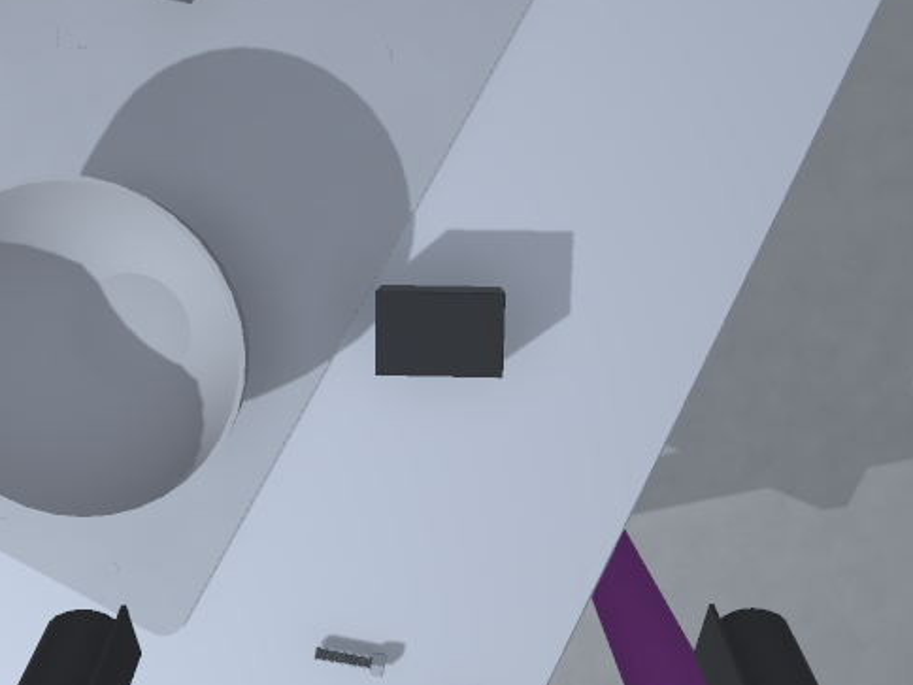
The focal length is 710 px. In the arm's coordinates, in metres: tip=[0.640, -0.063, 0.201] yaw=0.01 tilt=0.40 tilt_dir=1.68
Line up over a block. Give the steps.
Block: at (440, 331)
Spot straight below the gripper: (439, 327)
Gap right in the picture ≈ 0.001 m
Gap up in the picture ≈ -0.002 m
Picture right, in the arm's axes = (cos(yaw), sin(yaw)) = (cos(0.01), sin(0.01)) = (1.000, 0.010)
Picture up, in the arm's axes = (-sin(yaw), cos(yaw)) = (-0.010, 1.000)
Move = gap right · picture right + gap up · picture up = 0.001 · (1.000, 0.010) + (-0.002) · (-0.010, 1.000) = (0.001, -0.002) m
Target = tip + move = (0.640, -0.063) + (0.001, -0.002) = (0.641, -0.065) m
Distance to move = √(0.001² + (-0.002)²) = 0.002 m
Already lined up (within 0.02 m)? 0.002 < 0.02, so yes
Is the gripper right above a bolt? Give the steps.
Bolt: at (351, 659)
Spot straight below the gripper: (439, 327)
Gap right in the picture ≈ -0.054 m
Gap up in the picture ≈ -0.213 m
Picture right, in the arm's axes = (cos(yaw), sin(yaw)) = (cos(0.01), sin(0.01)) = (1.000, 0.010)
Picture up, in the arm's axes = (-sin(yaw), cos(yaw)) = (-0.010, 1.000)
Move = gap right · picture right + gap up · picture up = -0.054 · (1.000, 0.010) + (-0.213) · (-0.010, 1.000) = (-0.052, -0.214) m
Target = tip + move = (0.640, -0.063) + (-0.052, -0.214) = (0.588, -0.277) m
Distance to move = √((-0.052)² + (-0.214)²) = 0.220 m
Lined up (within 0.02 m)? 0.220 ≥ 0.02, so no
